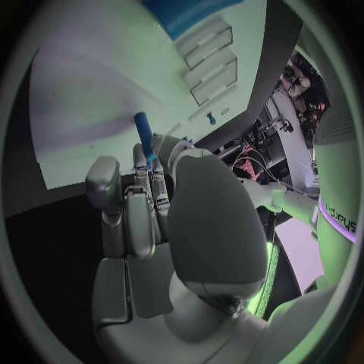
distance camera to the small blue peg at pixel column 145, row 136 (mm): 115
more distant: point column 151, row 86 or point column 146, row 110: point column 146, row 110
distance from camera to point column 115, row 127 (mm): 116
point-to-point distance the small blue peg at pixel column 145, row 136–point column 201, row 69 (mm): 91
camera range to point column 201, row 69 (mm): 85
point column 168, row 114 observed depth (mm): 152
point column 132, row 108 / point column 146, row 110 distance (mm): 22
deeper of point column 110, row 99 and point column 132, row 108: point column 132, row 108
